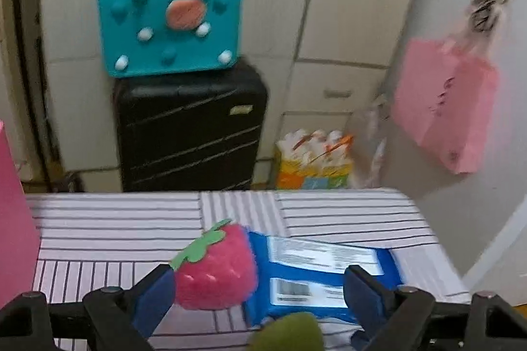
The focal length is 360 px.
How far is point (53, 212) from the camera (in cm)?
27.2
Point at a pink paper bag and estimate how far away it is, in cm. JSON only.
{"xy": [447, 86], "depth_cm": 77.9}
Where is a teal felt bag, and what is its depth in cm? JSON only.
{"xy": [168, 18], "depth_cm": 64.4}
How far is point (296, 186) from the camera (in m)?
1.18
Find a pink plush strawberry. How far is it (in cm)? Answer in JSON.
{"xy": [217, 275], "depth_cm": 22.0}
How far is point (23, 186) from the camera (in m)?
1.12
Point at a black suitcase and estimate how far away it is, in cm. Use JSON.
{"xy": [187, 132], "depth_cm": 80.0}
